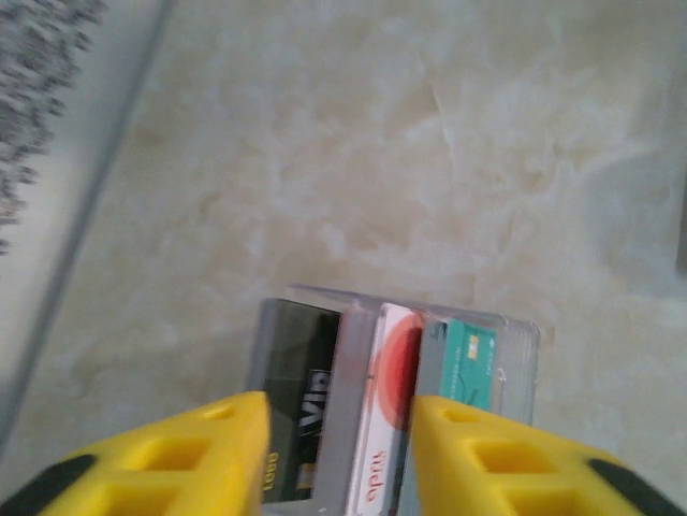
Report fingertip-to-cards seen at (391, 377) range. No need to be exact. 0.09 m.
